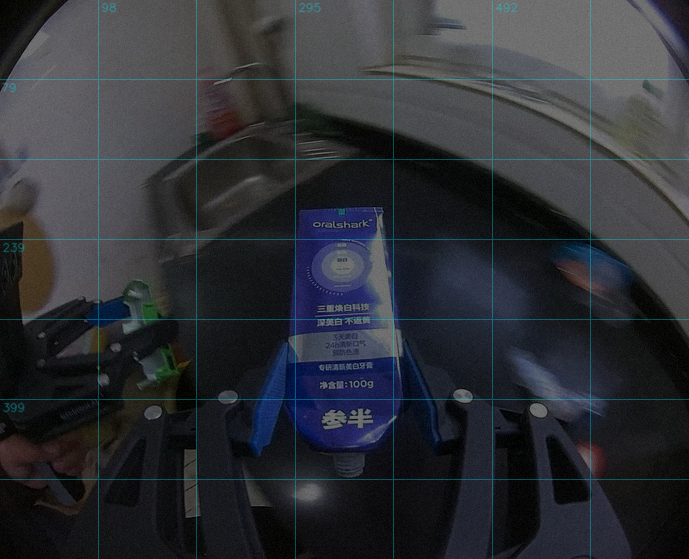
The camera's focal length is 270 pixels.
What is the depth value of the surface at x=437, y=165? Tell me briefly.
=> Roughly 43.0 cm.
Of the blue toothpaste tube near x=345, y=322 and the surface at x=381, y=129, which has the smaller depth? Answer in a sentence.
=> That's the blue toothpaste tube near x=345, y=322.
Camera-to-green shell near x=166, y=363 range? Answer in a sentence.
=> The depth is 14.4 cm.
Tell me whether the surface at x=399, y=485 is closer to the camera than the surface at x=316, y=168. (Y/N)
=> Y.
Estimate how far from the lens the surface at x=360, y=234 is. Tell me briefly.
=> Roughly 14.6 cm from the viewpoint.
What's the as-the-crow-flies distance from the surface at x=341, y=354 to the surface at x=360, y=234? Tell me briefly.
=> Approximately 6.9 cm.
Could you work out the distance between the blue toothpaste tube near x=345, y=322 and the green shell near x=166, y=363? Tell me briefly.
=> Best guess: 13.0 cm.
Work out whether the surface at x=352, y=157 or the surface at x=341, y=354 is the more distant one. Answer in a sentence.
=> The surface at x=352, y=157 is farther.
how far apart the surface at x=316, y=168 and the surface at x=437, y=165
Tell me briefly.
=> Straight line: 23.1 cm.
